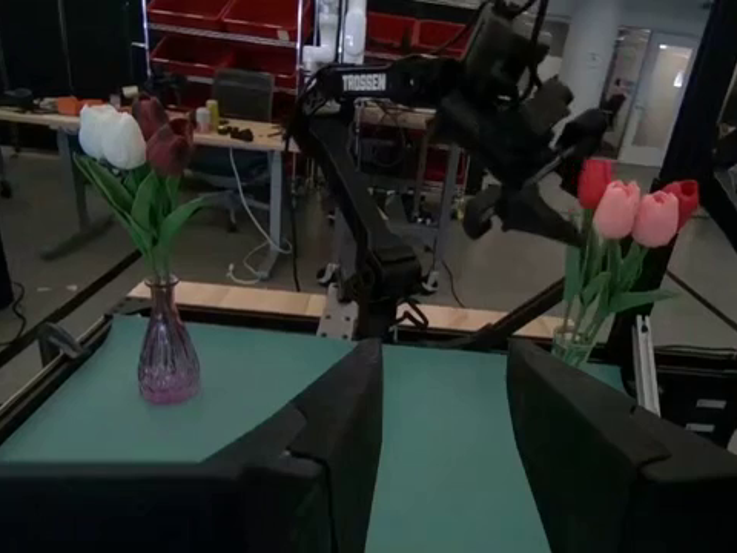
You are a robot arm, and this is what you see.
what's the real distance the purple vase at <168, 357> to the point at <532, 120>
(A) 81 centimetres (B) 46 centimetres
B
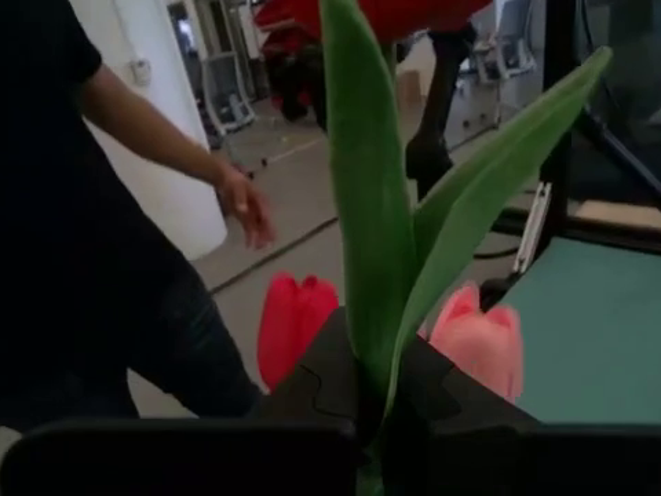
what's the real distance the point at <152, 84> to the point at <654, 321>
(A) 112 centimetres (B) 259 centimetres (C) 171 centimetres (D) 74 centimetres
B
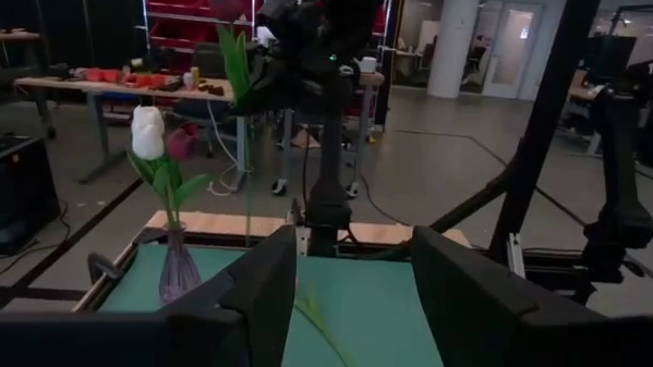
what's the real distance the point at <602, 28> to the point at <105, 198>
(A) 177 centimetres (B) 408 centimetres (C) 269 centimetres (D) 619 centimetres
D
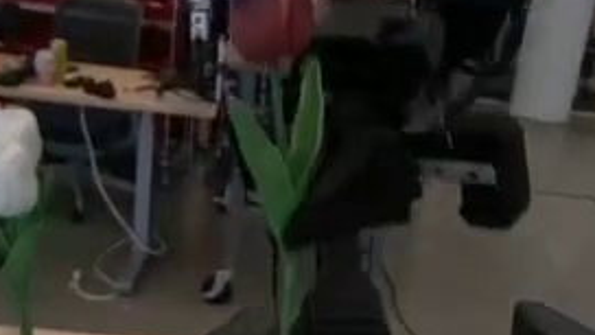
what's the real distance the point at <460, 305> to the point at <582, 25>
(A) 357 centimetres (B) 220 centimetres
A
